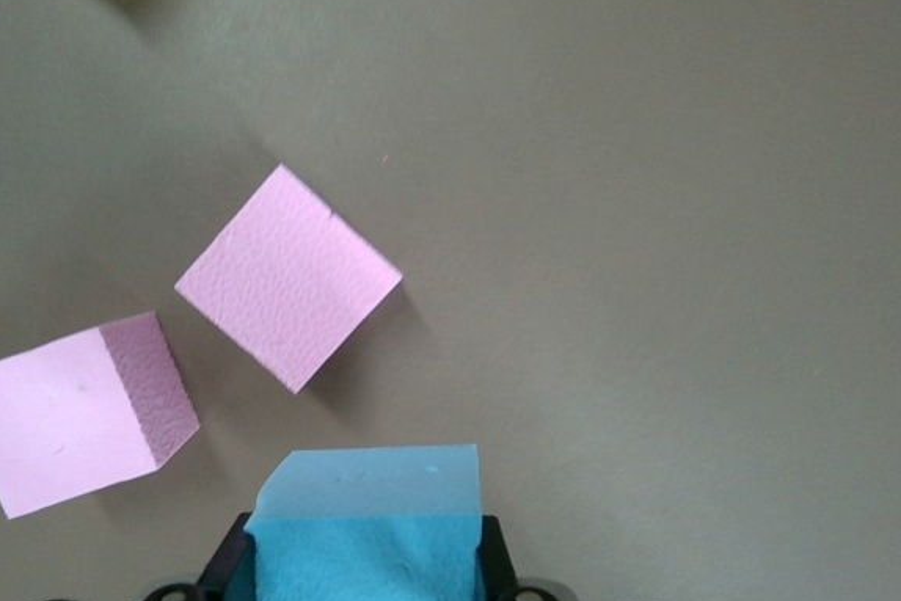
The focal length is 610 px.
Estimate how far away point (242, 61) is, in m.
0.271
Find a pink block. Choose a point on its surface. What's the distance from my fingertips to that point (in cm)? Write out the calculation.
Where the fingertips would meet: at (367, 567), depth ≈ 16.4 cm
Pink block: at (74, 416), depth ≈ 23.1 cm
Ahead = object depth - fingertip depth = 23.1 - 16.4 = 6.7 cm
Right of the fingertips ≈ -11.6 cm
Down from the fingertips ≈ -3.2 cm
Straight-line distance = sqrt(ahead^2 + right^2 + down^2) = sqrt(6.7^2 + (-11.6)^2 + (-3.2)^2) = 13.8 cm
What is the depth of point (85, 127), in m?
0.273
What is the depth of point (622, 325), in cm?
29.4
